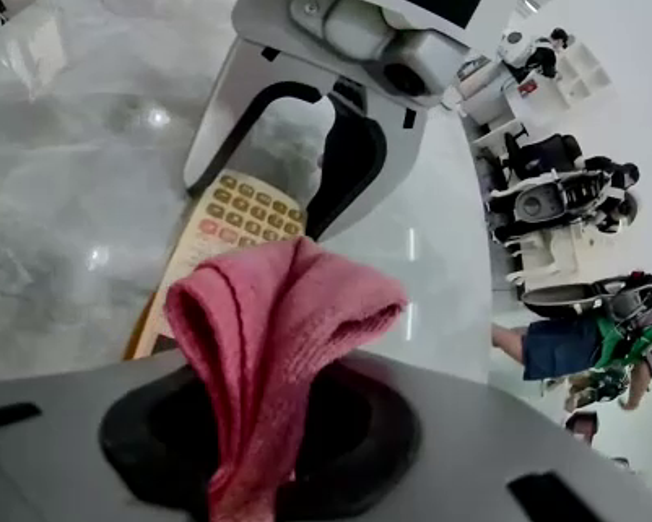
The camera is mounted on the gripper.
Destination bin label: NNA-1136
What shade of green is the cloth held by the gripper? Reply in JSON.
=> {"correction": "The cloth is not green", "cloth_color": "pink"}
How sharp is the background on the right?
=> Somewhat blurry.
So how far away from us is the folded pink cloth at 270,350 in this picture (millimeters)? A rough figure will do.
=> 78 millimeters
Please compute the straight-line distance between the folded pink cloth at 270,350 and the surface at 391,31. I need it in millimeters. A rough figure will do.
=> 124 millimeters
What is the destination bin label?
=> NNA-1136
what is distance of the surface at 420,101 to the camera
I need it in millimeters. A rough figure will do.
=> 106 millimeters
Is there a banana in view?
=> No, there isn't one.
Need depth of the surface at 213,156 from the camera. I need it in millimeters. A rough figure will do.
=> 113 millimeters
